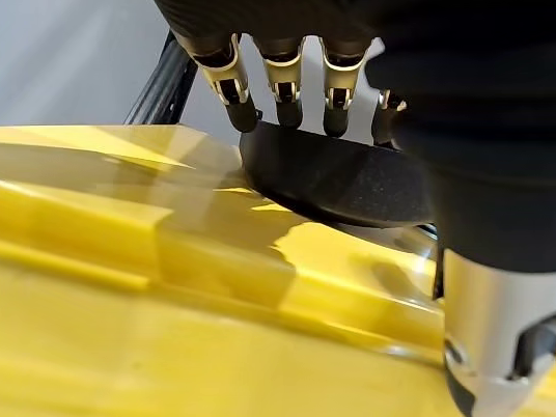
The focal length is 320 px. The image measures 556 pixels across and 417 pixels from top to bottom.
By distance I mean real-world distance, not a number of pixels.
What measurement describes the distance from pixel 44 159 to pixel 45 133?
42 mm

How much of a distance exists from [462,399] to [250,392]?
2.16 inches

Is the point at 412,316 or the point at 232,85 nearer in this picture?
the point at 412,316

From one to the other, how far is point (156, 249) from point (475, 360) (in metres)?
0.08

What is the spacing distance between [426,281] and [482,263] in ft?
0.22

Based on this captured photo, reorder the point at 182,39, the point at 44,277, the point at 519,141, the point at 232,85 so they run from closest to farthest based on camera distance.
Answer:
the point at 519,141 → the point at 44,277 → the point at 182,39 → the point at 232,85

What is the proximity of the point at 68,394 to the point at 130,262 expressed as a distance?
0.03 metres

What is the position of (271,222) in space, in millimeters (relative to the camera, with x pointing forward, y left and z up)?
(129, 3, -6)

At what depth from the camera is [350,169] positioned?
16.5 centimetres

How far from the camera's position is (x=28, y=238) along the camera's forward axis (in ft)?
0.27

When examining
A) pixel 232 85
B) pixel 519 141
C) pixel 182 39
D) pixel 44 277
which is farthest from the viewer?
pixel 232 85

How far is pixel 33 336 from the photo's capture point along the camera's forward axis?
77 millimetres

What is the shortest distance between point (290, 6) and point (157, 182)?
0.08m

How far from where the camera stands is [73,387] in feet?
0.26

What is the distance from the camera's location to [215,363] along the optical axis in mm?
85

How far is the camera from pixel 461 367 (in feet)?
0.24

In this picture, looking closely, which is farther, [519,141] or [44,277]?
[44,277]

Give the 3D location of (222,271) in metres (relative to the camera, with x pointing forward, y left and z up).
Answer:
(0.087, 0.015, -0.017)

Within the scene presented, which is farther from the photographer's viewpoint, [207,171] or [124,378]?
[207,171]

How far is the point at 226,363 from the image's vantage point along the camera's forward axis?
0.279 feet

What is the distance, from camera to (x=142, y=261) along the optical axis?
84 mm

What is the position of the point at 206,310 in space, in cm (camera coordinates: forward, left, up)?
(8.4, 1.8, -2.6)

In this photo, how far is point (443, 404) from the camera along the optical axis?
0.09m
